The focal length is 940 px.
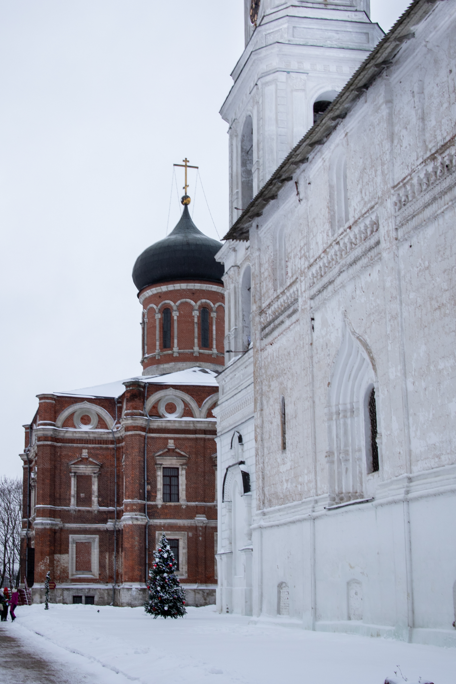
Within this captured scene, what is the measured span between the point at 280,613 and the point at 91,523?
21.5 m

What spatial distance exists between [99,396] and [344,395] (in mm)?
25167

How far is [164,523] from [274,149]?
19830mm

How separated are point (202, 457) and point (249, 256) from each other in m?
17.0

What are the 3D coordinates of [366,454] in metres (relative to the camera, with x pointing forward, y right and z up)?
(18.65, 2.71, -2.21)

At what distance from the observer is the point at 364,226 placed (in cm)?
1769

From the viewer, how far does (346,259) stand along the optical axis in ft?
60.6

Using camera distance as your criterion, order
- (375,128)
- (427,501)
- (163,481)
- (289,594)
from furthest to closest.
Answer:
(163,481) → (289,594) → (375,128) → (427,501)

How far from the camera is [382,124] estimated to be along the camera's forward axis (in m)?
17.0

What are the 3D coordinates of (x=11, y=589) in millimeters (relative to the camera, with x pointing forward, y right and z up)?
(47764, -10945, -12510)

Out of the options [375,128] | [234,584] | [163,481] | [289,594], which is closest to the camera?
[375,128]

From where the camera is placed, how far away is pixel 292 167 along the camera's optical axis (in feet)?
70.1

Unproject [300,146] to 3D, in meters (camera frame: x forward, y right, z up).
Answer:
(20.29, 1.56, 4.23)

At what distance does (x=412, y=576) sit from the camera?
49.0 feet

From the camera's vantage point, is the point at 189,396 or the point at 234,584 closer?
the point at 234,584

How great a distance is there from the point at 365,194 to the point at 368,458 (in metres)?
5.14

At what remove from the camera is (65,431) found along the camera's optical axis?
4237cm

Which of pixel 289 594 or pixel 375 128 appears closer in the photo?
pixel 375 128

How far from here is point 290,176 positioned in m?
21.9

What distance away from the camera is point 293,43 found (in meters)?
26.9

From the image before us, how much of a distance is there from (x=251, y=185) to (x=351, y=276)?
39.5ft

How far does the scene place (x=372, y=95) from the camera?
683 inches

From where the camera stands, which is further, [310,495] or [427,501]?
[310,495]
